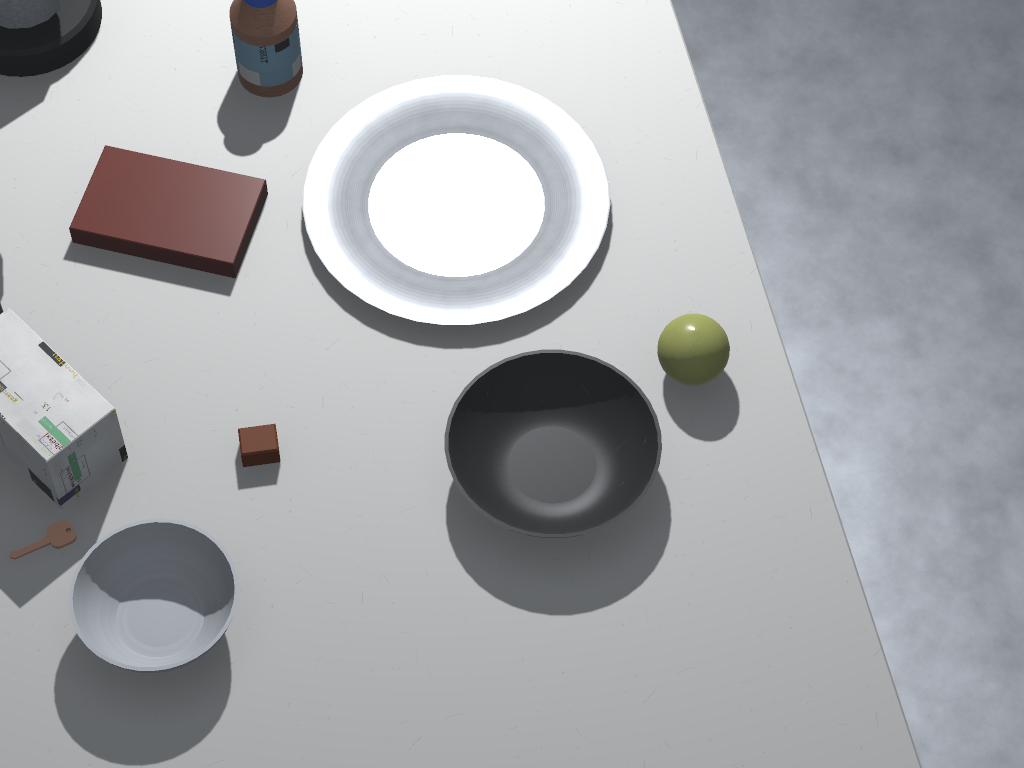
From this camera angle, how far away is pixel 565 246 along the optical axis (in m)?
1.915

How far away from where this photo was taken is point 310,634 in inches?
68.67

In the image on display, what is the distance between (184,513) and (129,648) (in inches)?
4.72

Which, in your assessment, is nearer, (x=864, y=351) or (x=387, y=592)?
(x=387, y=592)

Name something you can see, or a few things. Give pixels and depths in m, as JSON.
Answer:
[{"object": "box", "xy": [169, 211], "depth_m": 1.917}, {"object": "key", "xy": [52, 538], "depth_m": 1.781}]

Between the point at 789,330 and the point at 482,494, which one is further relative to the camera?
the point at 789,330

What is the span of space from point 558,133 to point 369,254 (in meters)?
0.197

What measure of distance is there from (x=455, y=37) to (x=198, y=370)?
395 mm

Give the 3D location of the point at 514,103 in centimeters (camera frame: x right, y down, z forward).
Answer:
(0.2, -23.7, 198.9)

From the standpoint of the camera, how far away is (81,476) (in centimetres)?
178.5

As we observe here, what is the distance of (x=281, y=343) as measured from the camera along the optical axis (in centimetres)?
187.7

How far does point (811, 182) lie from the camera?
2.740 meters

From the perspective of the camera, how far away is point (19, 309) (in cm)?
189.2

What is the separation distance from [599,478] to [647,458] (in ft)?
0.140

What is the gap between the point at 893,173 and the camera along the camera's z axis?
274.8cm

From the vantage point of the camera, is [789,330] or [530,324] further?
[789,330]

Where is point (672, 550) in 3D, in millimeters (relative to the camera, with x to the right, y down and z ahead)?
(122, 126, 1783)

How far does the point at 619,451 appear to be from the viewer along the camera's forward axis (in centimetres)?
181.7
